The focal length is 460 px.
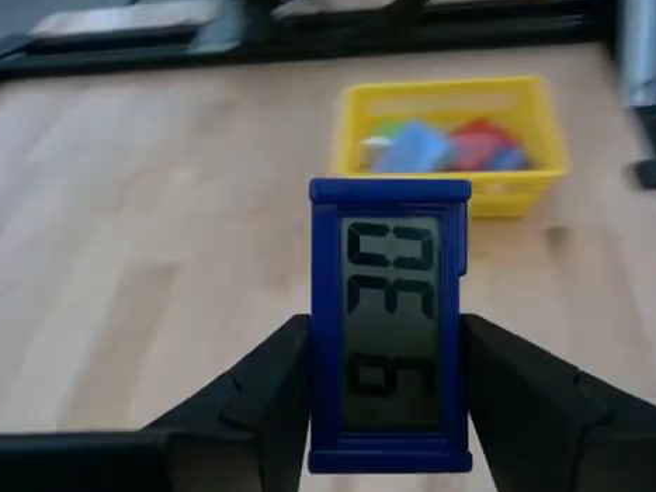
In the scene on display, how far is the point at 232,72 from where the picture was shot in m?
0.527

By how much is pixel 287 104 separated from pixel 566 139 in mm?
268

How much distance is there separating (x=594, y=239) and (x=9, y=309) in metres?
0.447

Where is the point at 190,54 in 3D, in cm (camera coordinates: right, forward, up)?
(-16.0, 53.5, 22.4)

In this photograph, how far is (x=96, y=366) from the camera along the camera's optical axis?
0.318 meters

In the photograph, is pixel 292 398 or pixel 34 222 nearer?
pixel 292 398

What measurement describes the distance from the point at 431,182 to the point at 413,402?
4.7cm

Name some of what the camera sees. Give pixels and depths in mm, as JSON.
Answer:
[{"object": "blue clock", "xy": [389, 324], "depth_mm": 97}]

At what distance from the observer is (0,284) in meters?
0.379

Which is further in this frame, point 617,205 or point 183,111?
point 183,111

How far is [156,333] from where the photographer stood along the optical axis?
32.7 cm

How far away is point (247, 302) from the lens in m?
0.332

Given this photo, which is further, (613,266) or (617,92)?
(617,92)

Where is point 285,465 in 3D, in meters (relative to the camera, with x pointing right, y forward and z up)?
(-0.007, 0.076, -0.037)

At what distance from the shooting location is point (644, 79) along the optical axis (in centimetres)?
39.5

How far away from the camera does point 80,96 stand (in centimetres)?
54.5

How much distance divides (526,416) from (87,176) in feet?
1.545

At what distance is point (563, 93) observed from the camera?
419mm
